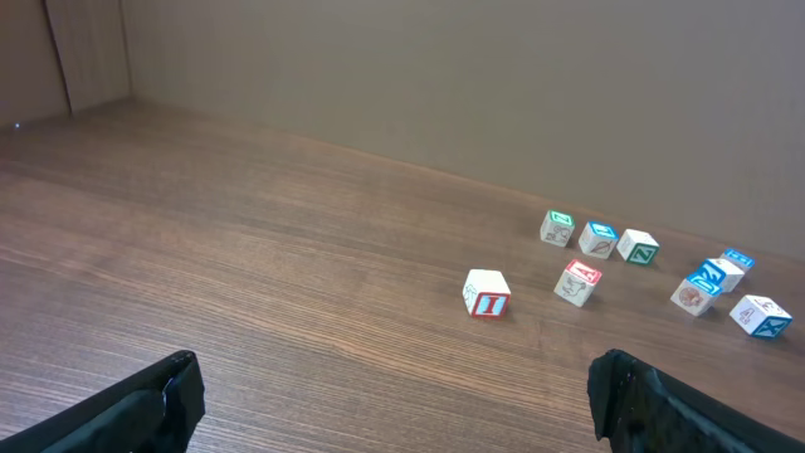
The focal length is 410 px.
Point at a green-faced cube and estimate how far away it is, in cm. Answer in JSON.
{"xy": [638, 247], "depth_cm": 48.6}
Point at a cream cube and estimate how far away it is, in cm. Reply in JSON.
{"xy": [580, 278], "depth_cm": 39.2}
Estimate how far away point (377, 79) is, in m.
0.577
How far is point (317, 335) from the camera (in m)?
0.308
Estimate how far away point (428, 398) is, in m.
0.279
